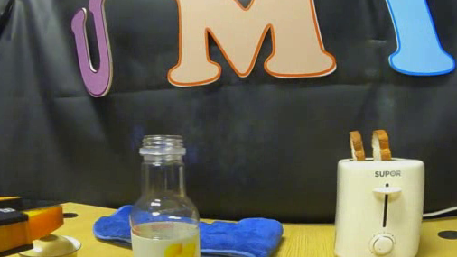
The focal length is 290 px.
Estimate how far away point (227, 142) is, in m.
0.635
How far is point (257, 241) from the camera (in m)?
0.420
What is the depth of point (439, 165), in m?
0.488
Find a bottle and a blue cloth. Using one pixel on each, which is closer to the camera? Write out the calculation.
Bottle: at (162, 219), depth ≈ 23.0 cm
Blue cloth: at (238, 243), depth ≈ 40.9 cm
Comparison: 23.0 < 40.9
Closer to the camera: bottle
